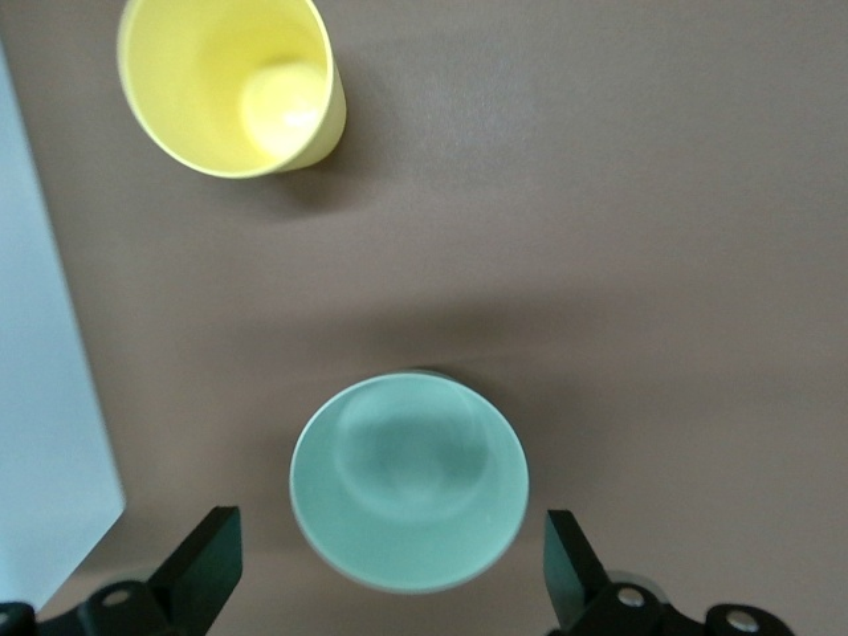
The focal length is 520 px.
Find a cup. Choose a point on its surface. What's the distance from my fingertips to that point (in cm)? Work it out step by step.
Where the fingertips would meet: pixel (395, 517), depth ≈ 16.4 cm
Cup: pixel (411, 484), depth ≈ 30.6 cm
Ahead = object depth − fingertip depth = 30.6 − 16.4 = 14.2 cm
Right of the fingertips ≈ 0.0 cm
Down from the fingertips ≈ 3.3 cm
Total distance = √(ahead² + right² + down²) = √(14.2² + 0.0² + 3.3²) = 14.6 cm
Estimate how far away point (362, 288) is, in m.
0.281
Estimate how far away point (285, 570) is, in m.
0.322
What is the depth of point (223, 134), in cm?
24.7
